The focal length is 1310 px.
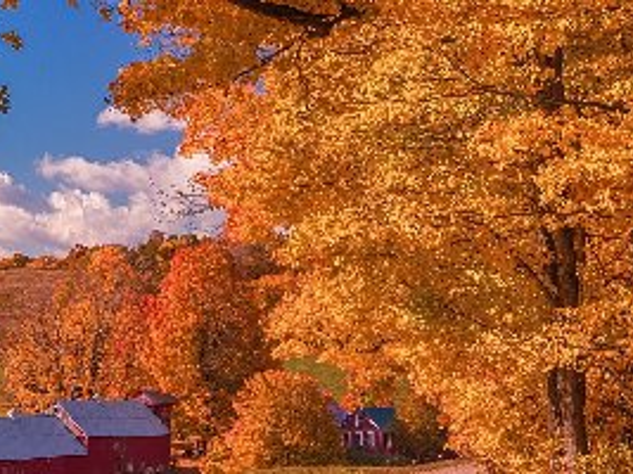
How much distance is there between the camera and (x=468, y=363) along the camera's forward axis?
16.9m

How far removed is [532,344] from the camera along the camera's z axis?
13.5 m

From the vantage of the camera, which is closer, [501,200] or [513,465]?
[501,200]

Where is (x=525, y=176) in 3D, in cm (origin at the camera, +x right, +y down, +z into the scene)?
(227, -66, 1449)

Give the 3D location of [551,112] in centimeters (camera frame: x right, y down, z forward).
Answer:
(259, -138, 1472)

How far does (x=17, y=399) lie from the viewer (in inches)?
2265

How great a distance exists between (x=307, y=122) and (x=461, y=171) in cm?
183

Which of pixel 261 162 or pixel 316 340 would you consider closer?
pixel 261 162

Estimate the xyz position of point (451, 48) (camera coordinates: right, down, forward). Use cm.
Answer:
(144, -202, 1416)

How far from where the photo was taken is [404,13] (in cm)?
1110

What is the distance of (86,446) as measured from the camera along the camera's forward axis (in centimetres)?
4867

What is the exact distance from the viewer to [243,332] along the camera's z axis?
52.1m

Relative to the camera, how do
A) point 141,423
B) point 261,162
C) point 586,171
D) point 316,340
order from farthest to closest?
point 141,423, point 316,340, point 261,162, point 586,171

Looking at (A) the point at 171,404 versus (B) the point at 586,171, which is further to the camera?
(A) the point at 171,404

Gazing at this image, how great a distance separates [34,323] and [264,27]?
156ft

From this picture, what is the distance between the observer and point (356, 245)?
14.8m

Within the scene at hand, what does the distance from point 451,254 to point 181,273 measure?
38.3 m

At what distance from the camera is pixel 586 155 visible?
12.0 m

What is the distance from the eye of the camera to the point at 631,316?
13.4 m

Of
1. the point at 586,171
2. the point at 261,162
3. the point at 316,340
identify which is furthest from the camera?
the point at 316,340

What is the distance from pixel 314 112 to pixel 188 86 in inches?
213

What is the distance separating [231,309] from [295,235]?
37494 millimetres

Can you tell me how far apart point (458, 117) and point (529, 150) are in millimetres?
1530
